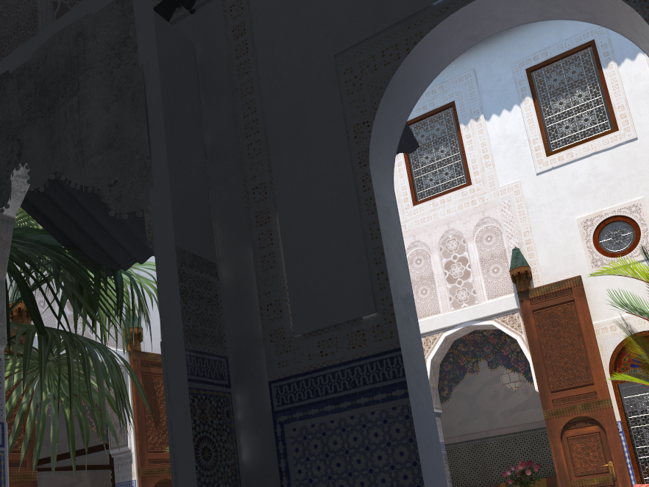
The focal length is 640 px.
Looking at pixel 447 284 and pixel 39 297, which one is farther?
pixel 447 284

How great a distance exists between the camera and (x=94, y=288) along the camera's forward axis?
3067mm

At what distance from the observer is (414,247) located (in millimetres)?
6861

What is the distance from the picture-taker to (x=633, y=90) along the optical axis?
244 inches

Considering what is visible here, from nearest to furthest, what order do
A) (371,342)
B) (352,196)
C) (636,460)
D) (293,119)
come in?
1. (371,342)
2. (352,196)
3. (293,119)
4. (636,460)

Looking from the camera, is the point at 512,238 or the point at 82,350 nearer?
the point at 82,350

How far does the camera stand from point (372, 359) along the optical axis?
165 centimetres

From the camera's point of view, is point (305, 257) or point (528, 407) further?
point (528, 407)

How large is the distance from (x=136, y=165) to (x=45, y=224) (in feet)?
5.05

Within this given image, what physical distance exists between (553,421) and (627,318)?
1.09 metres

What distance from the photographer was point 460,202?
675cm

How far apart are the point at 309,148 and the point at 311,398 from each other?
2.37ft

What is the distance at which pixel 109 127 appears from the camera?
6.50 ft

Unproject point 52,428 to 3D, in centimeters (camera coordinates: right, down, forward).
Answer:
(-182, 123, 415)

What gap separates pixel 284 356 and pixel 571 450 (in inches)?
180

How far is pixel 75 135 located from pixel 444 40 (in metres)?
1.12

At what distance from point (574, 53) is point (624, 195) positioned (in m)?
1.55

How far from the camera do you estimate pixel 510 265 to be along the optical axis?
6222 mm

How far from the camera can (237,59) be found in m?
2.19

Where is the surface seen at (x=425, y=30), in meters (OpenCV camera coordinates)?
(0.27, -0.56, 1.85)

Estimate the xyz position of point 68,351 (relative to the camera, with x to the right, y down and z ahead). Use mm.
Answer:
(-1102, 459, 2721)

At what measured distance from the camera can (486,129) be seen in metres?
6.83

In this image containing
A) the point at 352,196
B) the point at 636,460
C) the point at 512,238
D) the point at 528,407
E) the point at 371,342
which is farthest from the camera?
the point at 528,407
